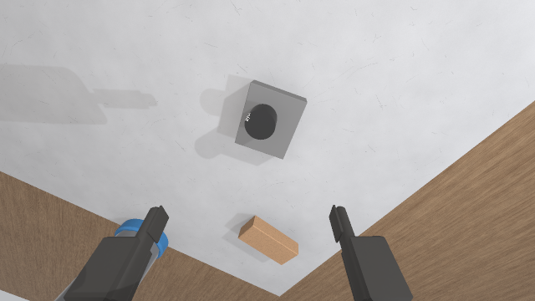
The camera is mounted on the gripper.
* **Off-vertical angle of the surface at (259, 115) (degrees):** 90
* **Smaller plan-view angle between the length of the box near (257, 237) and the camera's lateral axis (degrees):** 38
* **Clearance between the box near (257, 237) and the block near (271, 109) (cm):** 12
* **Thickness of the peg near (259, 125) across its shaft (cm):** 3
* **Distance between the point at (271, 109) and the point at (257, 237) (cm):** 20
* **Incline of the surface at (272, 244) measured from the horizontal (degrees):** 1
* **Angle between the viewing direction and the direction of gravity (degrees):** 28
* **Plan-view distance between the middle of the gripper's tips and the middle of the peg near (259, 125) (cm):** 2
